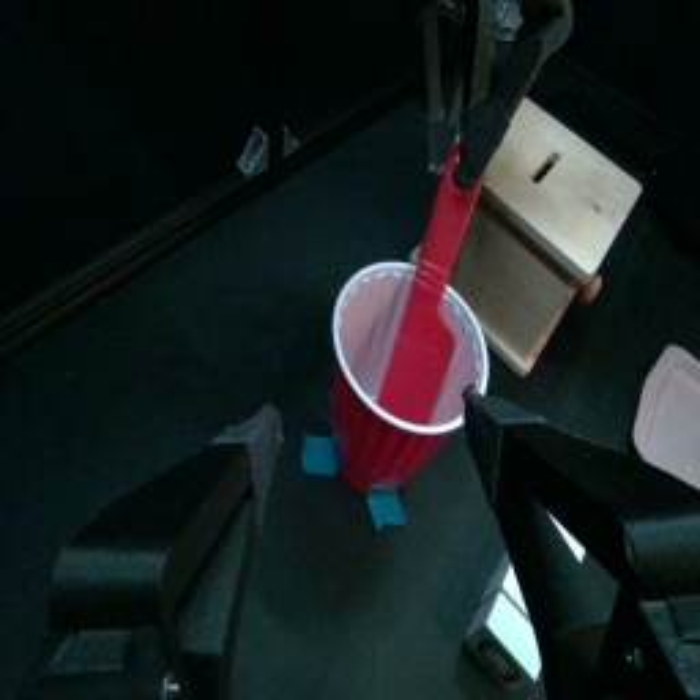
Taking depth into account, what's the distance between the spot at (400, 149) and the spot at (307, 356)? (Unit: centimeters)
That's roughly 26.9 centimeters.

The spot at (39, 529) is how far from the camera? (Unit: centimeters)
Somewhere near 27.3 centimeters.

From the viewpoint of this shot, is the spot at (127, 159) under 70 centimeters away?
yes

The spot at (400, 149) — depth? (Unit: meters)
It's roughly 0.530 meters from the lens.

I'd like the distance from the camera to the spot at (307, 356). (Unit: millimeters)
Approximately 369 millimeters.

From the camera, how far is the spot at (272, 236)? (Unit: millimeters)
425 millimeters from the camera.

